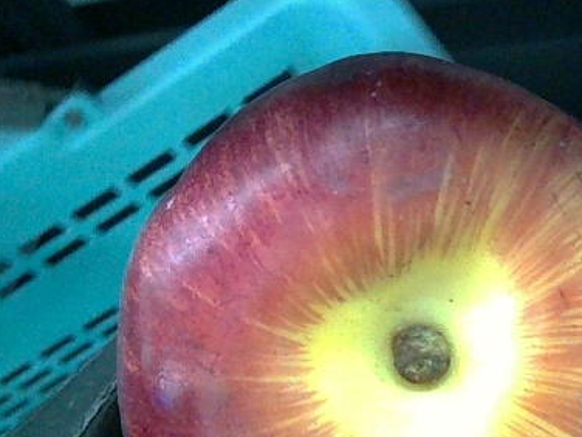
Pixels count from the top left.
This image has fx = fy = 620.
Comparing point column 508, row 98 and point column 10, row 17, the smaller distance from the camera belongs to point column 508, row 98.
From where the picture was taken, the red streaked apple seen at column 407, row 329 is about 65 mm away.
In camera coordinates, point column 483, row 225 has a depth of 63 mm.
